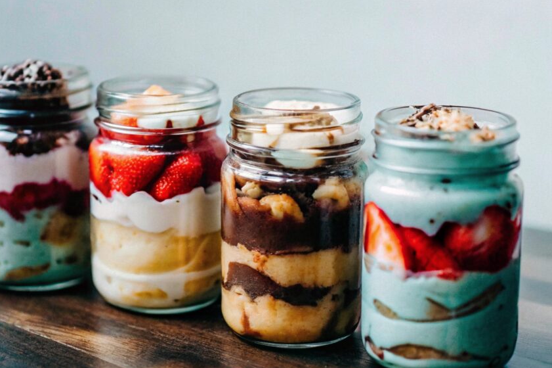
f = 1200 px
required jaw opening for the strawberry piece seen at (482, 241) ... 26 mm
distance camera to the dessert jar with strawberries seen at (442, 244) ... 567 mm
